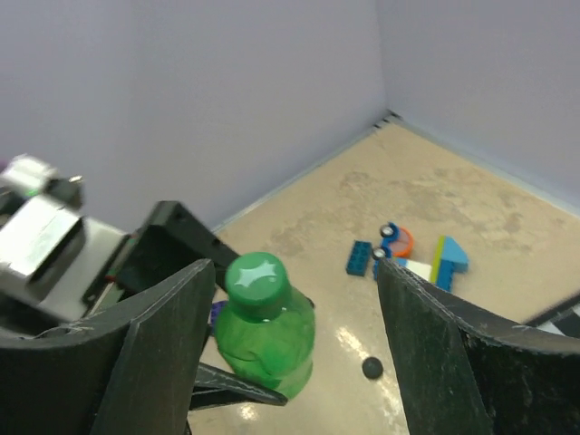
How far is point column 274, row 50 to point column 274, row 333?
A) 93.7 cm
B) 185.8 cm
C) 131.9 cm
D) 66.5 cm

D) 66.5 cm

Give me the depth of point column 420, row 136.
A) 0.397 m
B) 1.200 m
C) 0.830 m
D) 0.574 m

C) 0.830 m

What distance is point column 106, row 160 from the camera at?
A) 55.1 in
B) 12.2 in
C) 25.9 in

C) 25.9 in

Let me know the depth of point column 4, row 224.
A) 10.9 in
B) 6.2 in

B) 6.2 in

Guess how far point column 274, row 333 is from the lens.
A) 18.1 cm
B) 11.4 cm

A) 18.1 cm

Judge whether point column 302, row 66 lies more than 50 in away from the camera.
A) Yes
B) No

B) No

